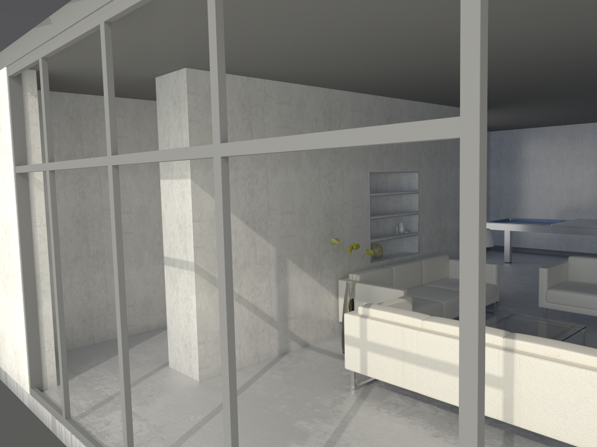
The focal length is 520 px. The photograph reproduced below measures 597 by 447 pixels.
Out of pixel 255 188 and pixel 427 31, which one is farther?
pixel 255 188

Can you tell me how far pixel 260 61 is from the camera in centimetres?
383

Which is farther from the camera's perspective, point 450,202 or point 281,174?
point 450,202

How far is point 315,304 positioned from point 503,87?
9.50 ft

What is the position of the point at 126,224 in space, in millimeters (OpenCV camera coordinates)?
(-1809, 15, 5429)

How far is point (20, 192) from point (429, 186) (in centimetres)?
448

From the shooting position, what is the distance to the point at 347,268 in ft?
17.7

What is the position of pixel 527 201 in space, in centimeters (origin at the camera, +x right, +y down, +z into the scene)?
(458, -45, 1033)

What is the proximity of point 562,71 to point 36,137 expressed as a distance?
440cm

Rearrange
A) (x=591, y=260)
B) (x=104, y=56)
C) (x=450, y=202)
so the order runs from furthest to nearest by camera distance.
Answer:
(x=450, y=202)
(x=591, y=260)
(x=104, y=56)

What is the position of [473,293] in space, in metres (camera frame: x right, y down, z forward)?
(0.41, 0.16, 1.22)

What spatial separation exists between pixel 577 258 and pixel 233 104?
4273mm

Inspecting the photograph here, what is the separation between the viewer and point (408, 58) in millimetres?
3846

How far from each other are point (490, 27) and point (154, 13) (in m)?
1.93

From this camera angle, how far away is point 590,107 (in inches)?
278

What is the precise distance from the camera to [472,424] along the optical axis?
125 centimetres

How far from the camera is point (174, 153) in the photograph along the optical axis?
2163mm

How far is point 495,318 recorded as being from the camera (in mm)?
5161

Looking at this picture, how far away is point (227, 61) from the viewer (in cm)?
382

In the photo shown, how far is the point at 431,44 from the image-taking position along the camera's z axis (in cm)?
345

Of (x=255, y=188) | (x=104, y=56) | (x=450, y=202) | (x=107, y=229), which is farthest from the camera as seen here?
(x=450, y=202)

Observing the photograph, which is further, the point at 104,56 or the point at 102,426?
the point at 102,426

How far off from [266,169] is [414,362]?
6.83 feet
